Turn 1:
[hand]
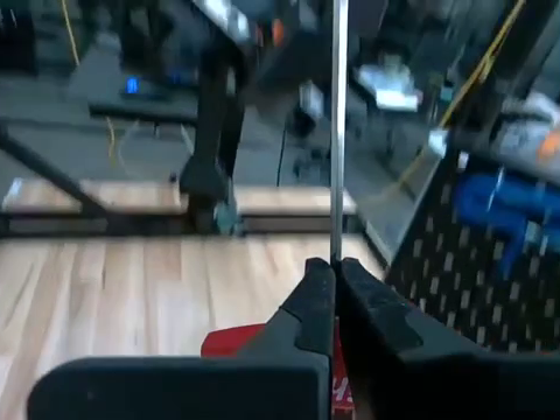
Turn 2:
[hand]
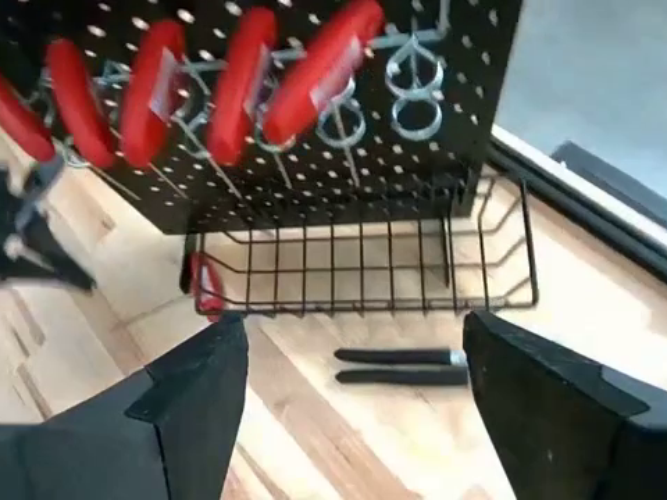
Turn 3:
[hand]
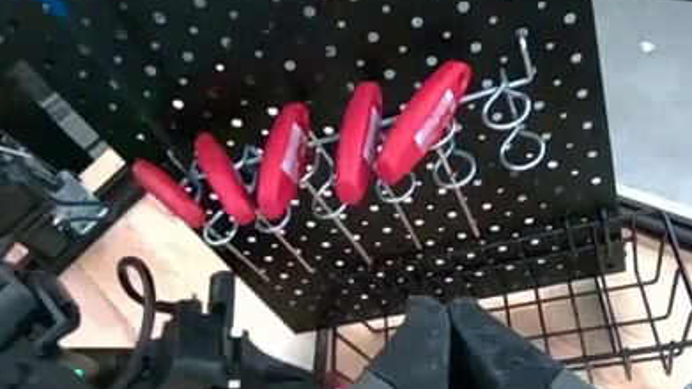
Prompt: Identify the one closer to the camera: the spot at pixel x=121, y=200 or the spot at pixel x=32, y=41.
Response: the spot at pixel x=32, y=41

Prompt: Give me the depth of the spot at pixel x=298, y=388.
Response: around 0.452 metres

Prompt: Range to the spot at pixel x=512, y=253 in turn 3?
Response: around 0.416 metres

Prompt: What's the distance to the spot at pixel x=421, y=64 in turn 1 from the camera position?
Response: around 3.116 metres

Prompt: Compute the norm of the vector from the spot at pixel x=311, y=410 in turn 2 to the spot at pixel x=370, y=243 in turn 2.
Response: around 0.166 metres

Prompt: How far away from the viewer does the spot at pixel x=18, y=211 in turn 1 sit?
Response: around 0.712 metres

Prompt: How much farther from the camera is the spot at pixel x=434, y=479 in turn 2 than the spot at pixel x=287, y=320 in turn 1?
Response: 0.295 metres

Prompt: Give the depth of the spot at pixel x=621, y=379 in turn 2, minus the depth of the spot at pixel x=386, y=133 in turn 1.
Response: -3.543 metres

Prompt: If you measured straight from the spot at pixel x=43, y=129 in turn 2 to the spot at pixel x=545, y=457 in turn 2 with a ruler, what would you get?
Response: around 0.250 metres

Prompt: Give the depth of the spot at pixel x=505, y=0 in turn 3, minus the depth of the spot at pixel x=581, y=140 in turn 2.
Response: -1.048 metres

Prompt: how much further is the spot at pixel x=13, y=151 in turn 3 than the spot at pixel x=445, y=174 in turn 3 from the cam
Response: around 0.714 metres

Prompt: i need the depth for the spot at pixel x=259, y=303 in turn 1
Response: around 0.660 metres

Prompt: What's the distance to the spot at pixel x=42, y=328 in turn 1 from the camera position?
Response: around 0.547 metres

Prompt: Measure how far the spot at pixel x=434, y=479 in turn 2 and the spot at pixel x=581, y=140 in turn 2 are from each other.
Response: around 1.258 metres

